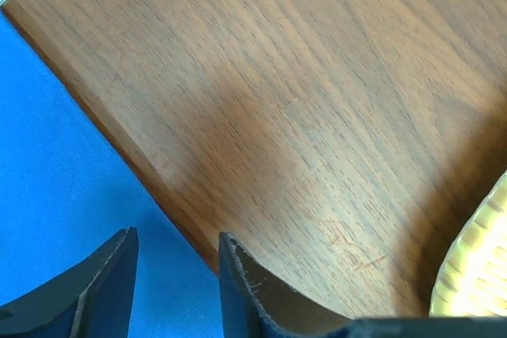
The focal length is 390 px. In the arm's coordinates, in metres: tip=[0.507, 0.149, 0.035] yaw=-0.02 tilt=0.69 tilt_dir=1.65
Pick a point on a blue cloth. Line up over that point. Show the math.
Blue cloth: at (0, 187)
Spot straight below the gripper: (181, 228)
Error right in the image ~ -0.076 m
Error up in the image ~ 0.016 m
Image right, in the arm's axes = (cos(yaw), sin(yaw)) = (cos(-0.02), sin(-0.02)) = (1.000, -0.020)
Image up, in the arm's axes = (-sin(yaw), cos(yaw)) = (0.020, 1.000)
Move = error right * image right + error up * image up = -0.076 * (1.000, -0.020) + 0.016 * (0.020, 1.000) = (-0.076, 0.018) m
Goal = tip + move = (0.507, 0.149) + (-0.076, 0.018) = (0.431, 0.167) m
Distance to move = sqrt((-0.076)**2 + 0.018**2) = 0.078 m
Lined up to begin with (within 0.02 m)? 0.078 >= 0.02, so no
